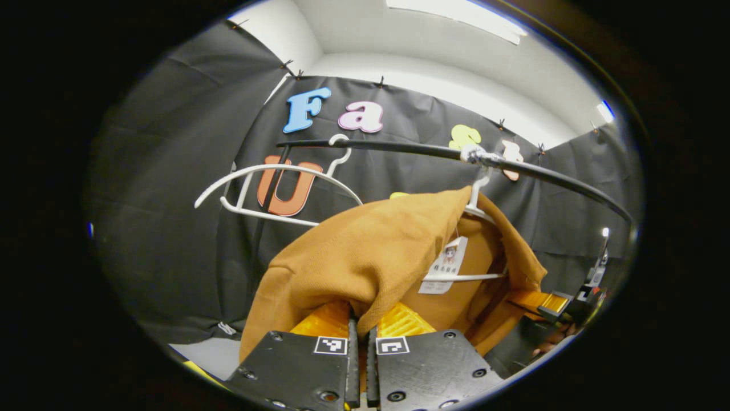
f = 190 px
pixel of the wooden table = Not found.
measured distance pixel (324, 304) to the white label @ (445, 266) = 13.9 cm.
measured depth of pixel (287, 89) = 76.8 cm.
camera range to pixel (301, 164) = 74.7 cm.
